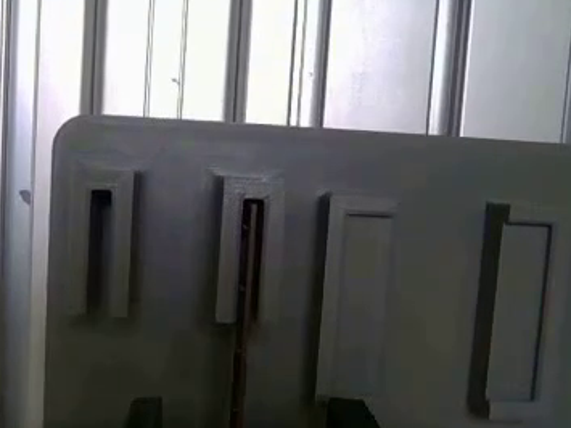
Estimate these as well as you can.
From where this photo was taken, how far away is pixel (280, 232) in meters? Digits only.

0.164

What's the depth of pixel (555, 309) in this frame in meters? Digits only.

0.180

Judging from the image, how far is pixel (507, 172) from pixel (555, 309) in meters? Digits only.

0.039

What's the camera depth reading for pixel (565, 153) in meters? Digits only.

0.186

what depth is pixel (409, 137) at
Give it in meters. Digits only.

0.179

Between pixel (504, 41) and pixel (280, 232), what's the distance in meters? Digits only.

0.086

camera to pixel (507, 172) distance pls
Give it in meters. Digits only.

0.183

